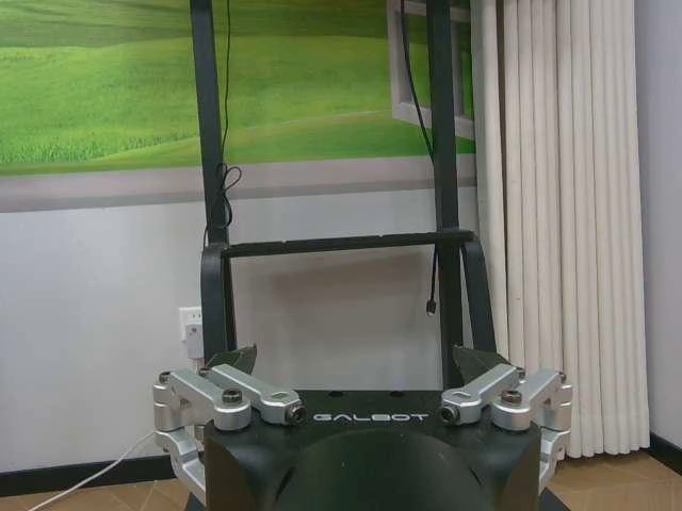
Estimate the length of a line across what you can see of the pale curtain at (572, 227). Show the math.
Real size ~ 37.3 cm
Edge pixels: (482, 231), (640, 225)
Apparent size = sqrt((640 - 482)**2 + (231 - 225)**2) = 158 px
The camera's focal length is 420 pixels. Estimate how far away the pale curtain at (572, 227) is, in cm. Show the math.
Depth = focal length * real size / apparent size = 420 * 37.3 / 158 = 99.2 cm
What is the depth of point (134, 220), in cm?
98.7
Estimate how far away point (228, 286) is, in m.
0.892
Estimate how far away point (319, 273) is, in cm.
104.2
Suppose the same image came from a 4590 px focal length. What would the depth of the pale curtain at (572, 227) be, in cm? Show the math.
Depth = focal length * real size / apparent size = 4590 * 37.3 / 158 = 1083.6 cm
